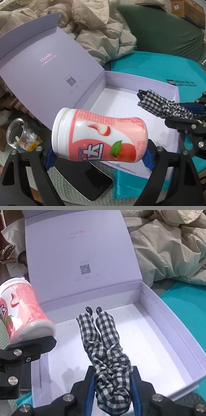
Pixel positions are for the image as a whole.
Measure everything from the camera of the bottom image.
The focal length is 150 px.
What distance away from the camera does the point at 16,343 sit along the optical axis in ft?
0.36

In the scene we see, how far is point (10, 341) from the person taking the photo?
112 millimetres

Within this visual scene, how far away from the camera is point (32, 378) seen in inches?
5.99

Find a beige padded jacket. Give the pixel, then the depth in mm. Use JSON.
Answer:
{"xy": [179, 230], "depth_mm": 320}

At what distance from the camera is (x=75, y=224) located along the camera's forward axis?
27.5 centimetres

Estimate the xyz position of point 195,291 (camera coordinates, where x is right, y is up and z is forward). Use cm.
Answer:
(27.1, 7.4, 36.6)

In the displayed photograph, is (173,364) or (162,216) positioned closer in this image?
(173,364)

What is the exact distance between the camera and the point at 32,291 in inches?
6.05

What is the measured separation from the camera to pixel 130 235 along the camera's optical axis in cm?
34.3

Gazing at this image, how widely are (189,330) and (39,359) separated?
288 mm

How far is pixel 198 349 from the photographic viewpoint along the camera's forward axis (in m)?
0.16

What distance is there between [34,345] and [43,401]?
0.296 feet

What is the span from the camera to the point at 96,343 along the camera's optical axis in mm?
120

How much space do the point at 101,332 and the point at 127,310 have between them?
0.625 ft

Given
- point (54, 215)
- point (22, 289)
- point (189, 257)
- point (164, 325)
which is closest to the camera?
point (22, 289)

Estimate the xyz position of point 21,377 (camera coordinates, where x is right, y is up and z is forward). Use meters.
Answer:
(-0.144, -0.107, 0.208)

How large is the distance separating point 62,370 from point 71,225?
0.955 feet

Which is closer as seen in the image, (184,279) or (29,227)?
(29,227)

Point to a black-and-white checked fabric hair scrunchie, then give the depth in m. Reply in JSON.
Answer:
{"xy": [106, 348], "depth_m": 0.117}
